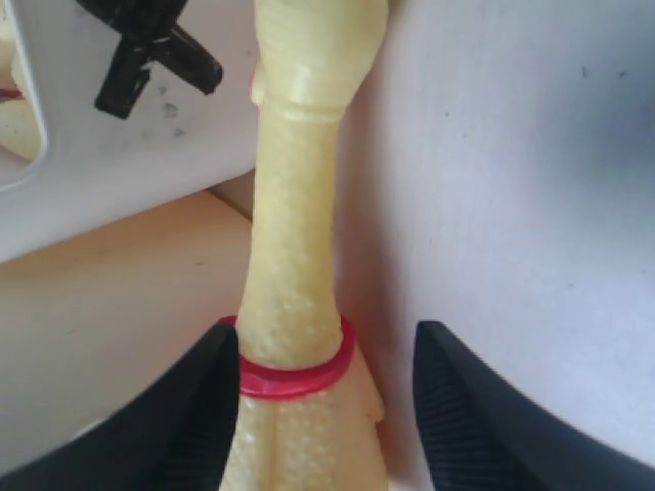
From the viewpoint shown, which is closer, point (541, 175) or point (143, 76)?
point (541, 175)

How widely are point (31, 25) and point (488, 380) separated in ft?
0.455

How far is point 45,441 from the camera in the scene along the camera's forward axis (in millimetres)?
186

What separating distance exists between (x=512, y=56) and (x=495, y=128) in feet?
0.062

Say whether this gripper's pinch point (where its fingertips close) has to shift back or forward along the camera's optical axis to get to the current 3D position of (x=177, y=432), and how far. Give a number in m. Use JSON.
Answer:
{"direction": "back", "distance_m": 0.045}

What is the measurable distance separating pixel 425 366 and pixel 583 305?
2.13 inches

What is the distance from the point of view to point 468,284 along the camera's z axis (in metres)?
0.162

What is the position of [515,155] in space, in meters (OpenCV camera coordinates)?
(0.050, -0.018, 0.135)

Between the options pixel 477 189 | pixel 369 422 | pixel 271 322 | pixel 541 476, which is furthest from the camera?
pixel 369 422

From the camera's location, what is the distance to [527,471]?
0.062 metres

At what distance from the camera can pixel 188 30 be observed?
6.34 inches

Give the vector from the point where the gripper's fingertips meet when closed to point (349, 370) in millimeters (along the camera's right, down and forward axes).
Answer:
(7, 21, 68)

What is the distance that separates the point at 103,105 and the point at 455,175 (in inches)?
4.28

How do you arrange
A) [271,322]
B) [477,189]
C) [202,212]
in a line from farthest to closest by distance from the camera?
1. [202,212]
2. [271,322]
3. [477,189]

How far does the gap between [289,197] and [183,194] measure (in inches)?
2.51

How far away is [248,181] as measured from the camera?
253 mm

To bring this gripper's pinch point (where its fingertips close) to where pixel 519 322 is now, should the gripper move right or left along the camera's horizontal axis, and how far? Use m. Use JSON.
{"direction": "right", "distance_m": 0.056}

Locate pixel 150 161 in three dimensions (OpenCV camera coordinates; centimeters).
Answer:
(-6.0, -2.2, 17.4)

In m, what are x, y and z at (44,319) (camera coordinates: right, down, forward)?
(-0.107, 0.036, 0.193)

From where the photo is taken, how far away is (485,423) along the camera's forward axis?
0.246 ft

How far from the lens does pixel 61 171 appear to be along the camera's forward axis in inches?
6.09

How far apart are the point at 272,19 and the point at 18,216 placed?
0.097m

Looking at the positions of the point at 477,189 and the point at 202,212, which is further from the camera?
the point at 202,212

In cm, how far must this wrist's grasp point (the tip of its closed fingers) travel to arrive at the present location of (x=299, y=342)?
5.0

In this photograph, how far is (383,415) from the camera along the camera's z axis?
220 mm

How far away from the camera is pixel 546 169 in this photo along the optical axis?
129mm
